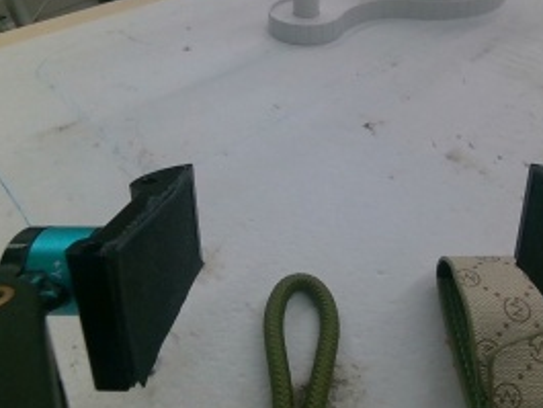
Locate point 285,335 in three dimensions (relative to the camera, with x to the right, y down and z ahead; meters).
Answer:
(0.006, 0.048, 0.165)

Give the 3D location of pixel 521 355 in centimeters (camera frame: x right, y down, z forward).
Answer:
(7.2, 4.4, 12.3)

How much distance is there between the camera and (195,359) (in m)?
0.162

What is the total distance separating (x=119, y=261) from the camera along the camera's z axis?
0.072 meters

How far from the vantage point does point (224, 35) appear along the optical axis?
1.112ft

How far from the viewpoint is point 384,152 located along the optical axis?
0.234 meters

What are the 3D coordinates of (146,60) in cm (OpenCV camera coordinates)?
(-8.7, -10.1, 31.7)

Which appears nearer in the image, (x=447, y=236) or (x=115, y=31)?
(x=447, y=236)

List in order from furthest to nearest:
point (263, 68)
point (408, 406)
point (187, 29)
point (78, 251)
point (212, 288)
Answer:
1. point (187, 29)
2. point (263, 68)
3. point (212, 288)
4. point (408, 406)
5. point (78, 251)

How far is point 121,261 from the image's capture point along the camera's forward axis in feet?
0.239

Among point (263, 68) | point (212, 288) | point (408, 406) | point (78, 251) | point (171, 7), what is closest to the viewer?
point (78, 251)

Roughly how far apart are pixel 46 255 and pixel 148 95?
218 mm

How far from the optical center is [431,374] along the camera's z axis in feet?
0.495

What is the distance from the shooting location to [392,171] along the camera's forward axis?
0.732 ft

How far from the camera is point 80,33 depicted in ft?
1.145

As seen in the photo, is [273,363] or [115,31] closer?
[273,363]

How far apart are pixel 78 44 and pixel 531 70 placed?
0.328 m

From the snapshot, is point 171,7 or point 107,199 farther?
point 171,7

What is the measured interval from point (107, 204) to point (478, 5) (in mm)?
329

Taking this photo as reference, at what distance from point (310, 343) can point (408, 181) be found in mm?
100

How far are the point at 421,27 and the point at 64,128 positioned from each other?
0.268 m

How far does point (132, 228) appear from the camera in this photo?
7.8 centimetres

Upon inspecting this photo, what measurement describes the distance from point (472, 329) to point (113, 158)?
19.0 cm
